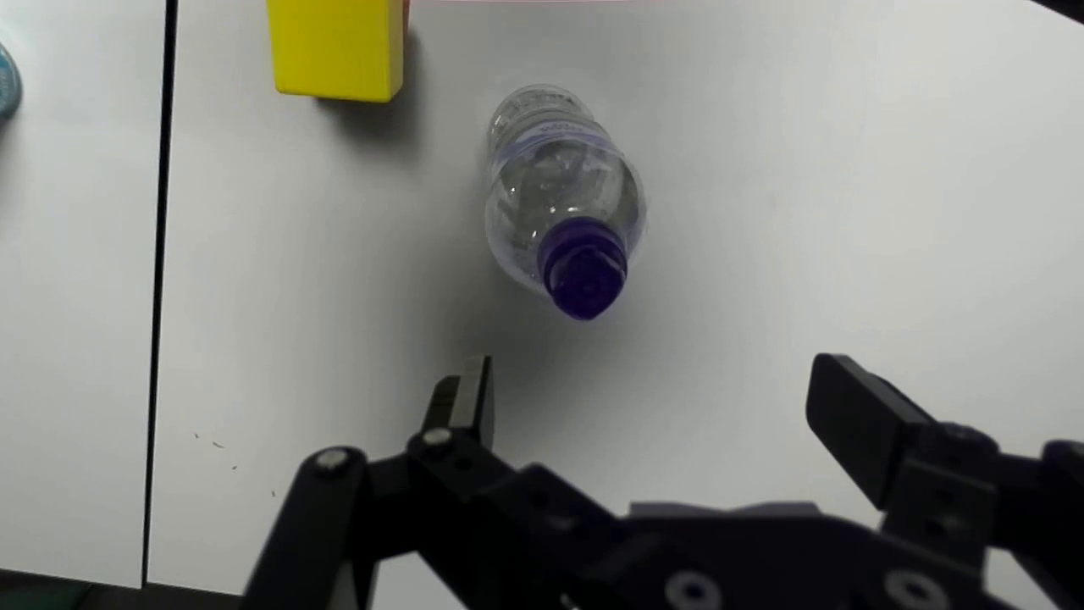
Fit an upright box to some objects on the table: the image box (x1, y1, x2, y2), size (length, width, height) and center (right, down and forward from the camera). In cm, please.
clear plastic bottle: [485, 85, 646, 320]; [6.6, 4.7, 24.8]; [0.2, -7.5, 30.0] cm

